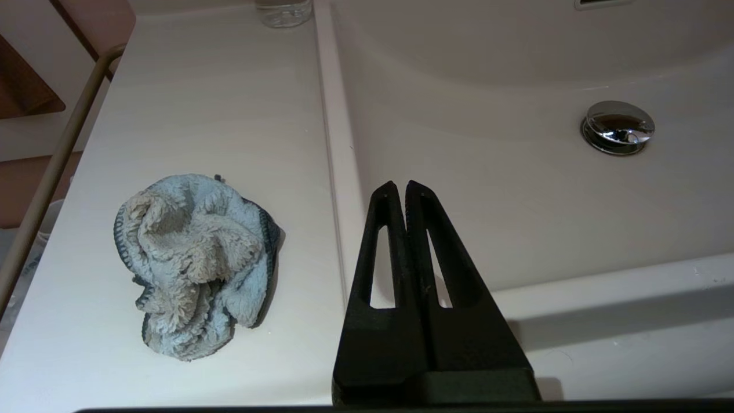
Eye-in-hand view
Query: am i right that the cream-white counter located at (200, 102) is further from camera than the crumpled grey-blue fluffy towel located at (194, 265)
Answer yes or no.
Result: yes
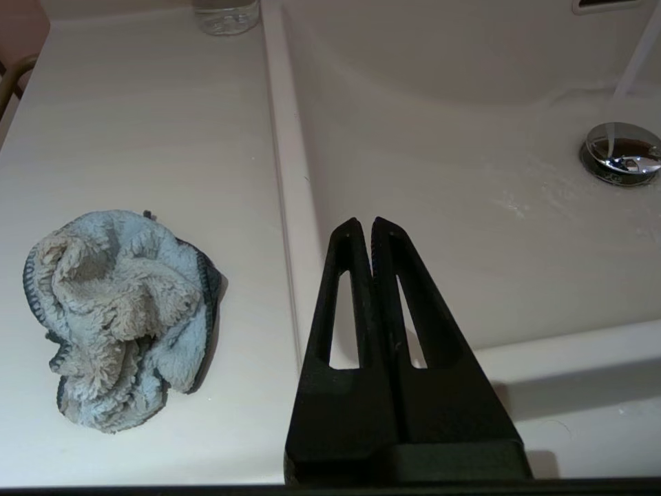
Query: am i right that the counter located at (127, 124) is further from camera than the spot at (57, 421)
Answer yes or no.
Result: yes
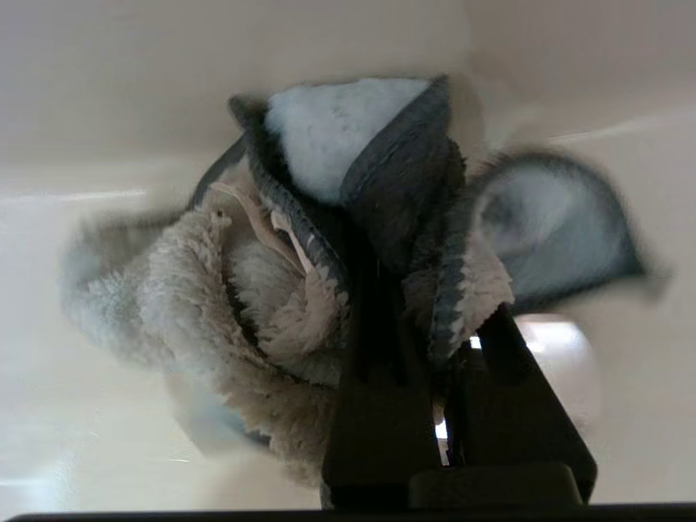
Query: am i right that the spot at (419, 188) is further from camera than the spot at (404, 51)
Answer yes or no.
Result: no
